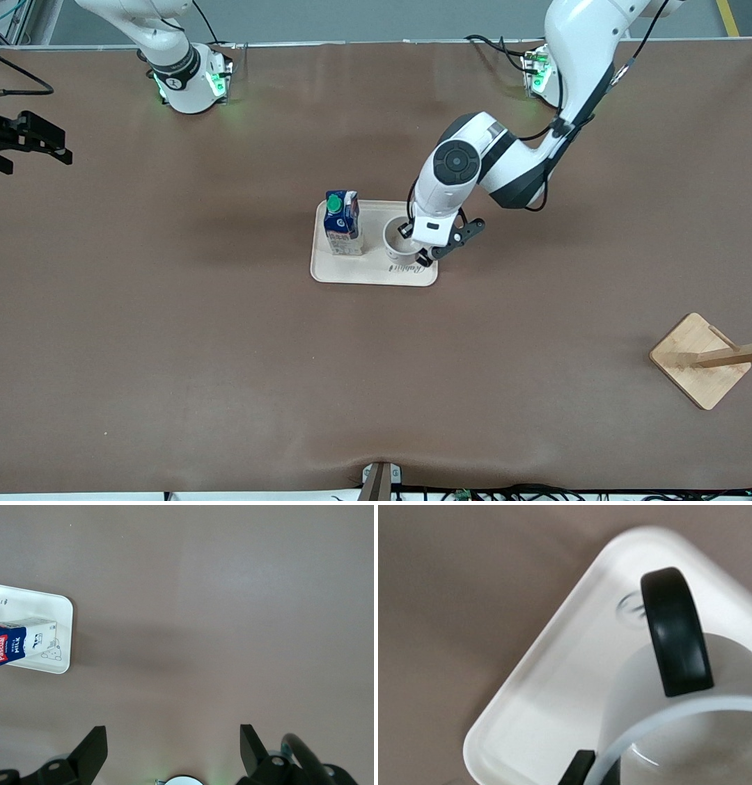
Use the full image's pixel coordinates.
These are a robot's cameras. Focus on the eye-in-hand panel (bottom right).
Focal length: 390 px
### What distance is the small white enamel-look cup located at x=737, y=766 from the camera at, in centimeters? No need to be exact. Use a full sentence.
In this image, the depth of the small white enamel-look cup located at x=737, y=766 is roughly 19 centimetres.

### Based on this photo, what's the distance between the point at x=697, y=680 and the small white enamel-look cup located at x=737, y=766, in centimeters? No need to be exact. Use a full sentence.
The point at x=697, y=680 and the small white enamel-look cup located at x=737, y=766 are 10 centimetres apart.

### Camera-to-point at x=596, y=763 range, in centimeters? No need to be exact. Use a full sentence.
The camera is separated from the point at x=596, y=763 by 13 centimetres.

### The point at x=409, y=580: how much farther than the point at x=697, y=680, in centimeters? No need to be exact. Use a full sentence.
The depth gap between the point at x=697, y=680 and the farther point at x=409, y=580 is 15 centimetres.

### Please tell me the depth of the point at x=469, y=661 as seen from the camera. (Unit: centimeters) No need to be exact. Use a full sentence.
Seen from the camera, the point at x=469, y=661 lies at a depth of 28 centimetres.

